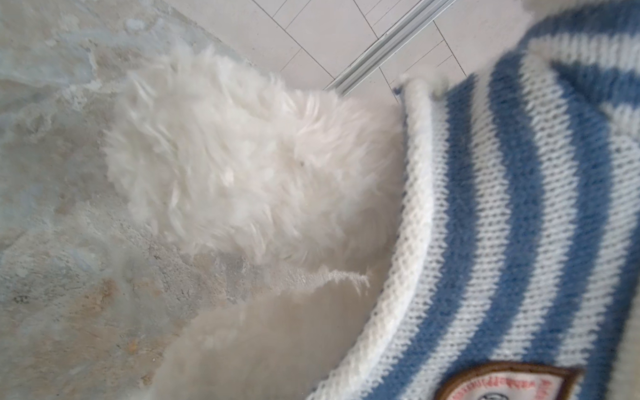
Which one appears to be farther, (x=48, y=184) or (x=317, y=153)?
(x=48, y=184)

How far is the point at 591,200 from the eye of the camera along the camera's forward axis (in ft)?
0.251

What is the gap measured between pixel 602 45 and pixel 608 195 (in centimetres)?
3.0

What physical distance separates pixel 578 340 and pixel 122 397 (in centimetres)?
22.4

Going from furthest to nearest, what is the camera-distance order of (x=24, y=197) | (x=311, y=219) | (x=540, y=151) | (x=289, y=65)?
(x=289, y=65) > (x=24, y=197) > (x=311, y=219) > (x=540, y=151)

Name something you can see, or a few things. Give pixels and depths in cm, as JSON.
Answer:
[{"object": "fluffy limb", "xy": [230, 158], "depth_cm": 9.5}, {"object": "shirt", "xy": [528, 216], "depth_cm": 7.8}]

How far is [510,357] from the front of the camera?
0.260ft

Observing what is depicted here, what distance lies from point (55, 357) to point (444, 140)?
0.217 metres

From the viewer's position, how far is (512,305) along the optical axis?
0.079m

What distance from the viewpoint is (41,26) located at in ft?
0.893

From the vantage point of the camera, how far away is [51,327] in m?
0.166

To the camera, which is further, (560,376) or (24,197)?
(24,197)

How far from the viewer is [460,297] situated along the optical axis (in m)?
0.079

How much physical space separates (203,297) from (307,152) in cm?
21.0

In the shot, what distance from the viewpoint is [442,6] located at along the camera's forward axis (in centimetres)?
71.8

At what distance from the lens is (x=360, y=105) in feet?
0.341

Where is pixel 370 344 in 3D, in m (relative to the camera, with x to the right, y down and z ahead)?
(0.013, 0.034, 0.077)

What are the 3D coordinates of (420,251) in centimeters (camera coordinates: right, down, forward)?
(2.5, 1.2, 7.8)
